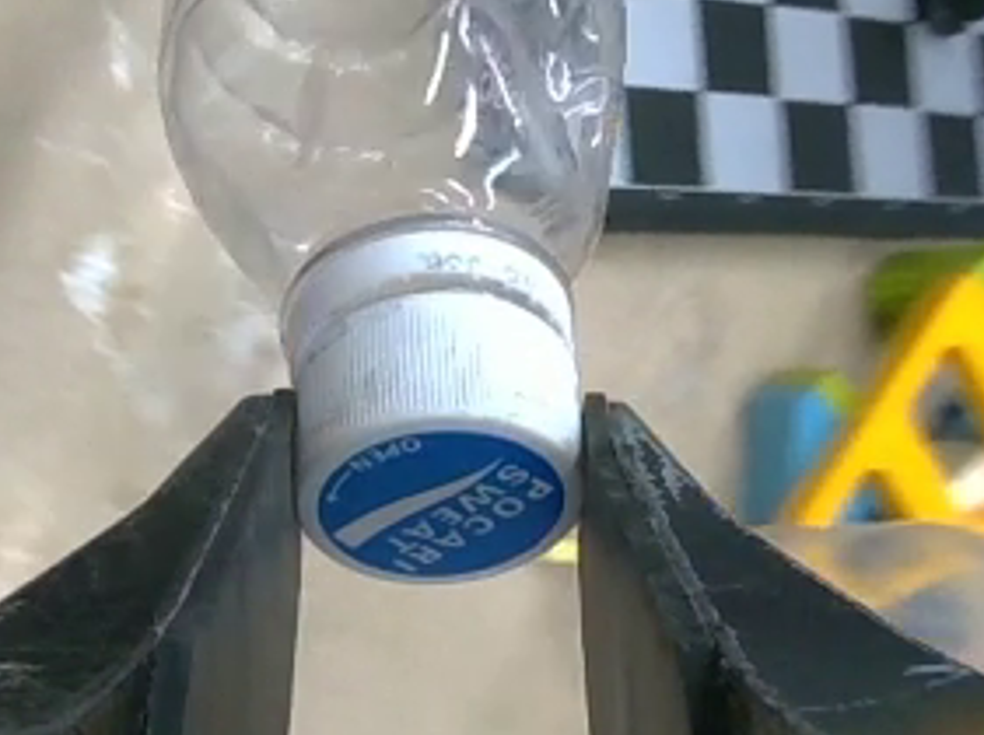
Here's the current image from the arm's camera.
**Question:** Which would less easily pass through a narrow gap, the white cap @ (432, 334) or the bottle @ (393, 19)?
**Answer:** the bottle

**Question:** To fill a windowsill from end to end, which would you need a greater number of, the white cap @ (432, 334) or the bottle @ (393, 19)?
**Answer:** the white cap

